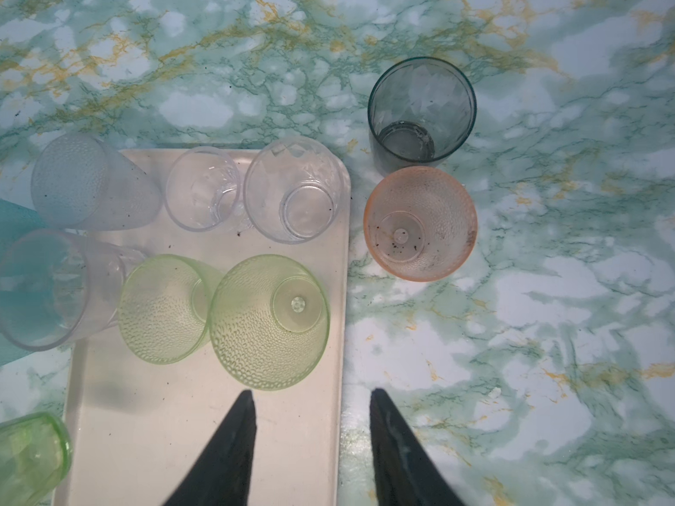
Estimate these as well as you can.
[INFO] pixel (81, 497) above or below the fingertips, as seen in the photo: below
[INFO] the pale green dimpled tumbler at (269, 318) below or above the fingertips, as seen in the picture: above
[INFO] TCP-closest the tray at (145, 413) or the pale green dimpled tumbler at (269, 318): pale green dimpled tumbler
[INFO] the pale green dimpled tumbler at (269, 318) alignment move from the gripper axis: 2.3 cm left, then 3.4 cm down
